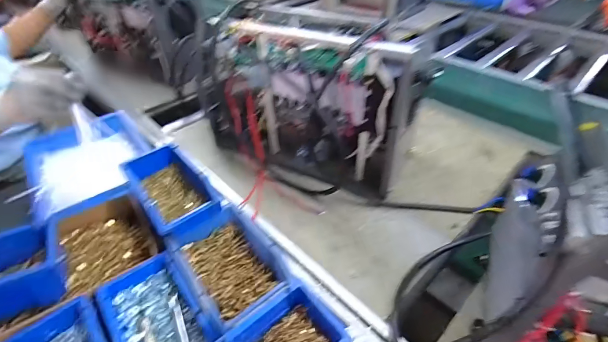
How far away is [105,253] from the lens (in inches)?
20.33

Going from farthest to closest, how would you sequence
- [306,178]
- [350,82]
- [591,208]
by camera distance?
[306,178]
[350,82]
[591,208]

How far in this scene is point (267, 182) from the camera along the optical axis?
71.9 cm

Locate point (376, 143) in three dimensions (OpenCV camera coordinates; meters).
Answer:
(0.139, -0.052, 0.620)

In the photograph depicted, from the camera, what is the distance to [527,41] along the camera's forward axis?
1.81 m

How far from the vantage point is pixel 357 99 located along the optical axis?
595mm

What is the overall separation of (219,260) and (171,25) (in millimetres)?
782

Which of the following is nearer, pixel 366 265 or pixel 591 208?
pixel 591 208

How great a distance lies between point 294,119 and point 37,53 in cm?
116.0

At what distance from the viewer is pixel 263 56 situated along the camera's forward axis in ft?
2.07

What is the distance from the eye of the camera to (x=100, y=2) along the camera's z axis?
1.04 m

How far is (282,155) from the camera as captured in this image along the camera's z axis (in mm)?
807

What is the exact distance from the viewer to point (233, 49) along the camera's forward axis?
2.146 feet

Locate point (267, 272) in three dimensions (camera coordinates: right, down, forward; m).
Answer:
(-0.056, 0.154, 0.493)

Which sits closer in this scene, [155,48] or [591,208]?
[591,208]

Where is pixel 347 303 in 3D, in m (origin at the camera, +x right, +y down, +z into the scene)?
(0.069, 0.207, 0.508)

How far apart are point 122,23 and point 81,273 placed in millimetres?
890

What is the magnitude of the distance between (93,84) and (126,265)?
3.667ft

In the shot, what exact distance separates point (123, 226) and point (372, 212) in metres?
0.46

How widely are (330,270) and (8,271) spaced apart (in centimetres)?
47.7

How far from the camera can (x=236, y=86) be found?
2.351 feet

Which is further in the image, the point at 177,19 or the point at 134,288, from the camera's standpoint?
the point at 177,19

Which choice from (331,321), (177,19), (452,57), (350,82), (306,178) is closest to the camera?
(331,321)
